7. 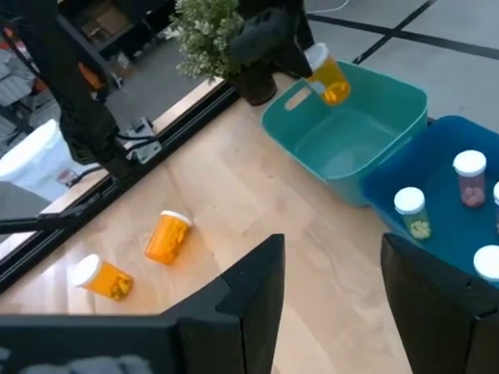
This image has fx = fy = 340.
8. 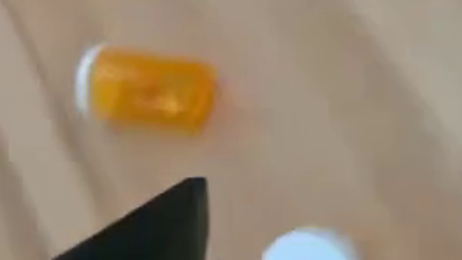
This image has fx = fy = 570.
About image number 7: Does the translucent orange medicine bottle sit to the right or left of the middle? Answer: right
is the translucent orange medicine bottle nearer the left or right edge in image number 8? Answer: left
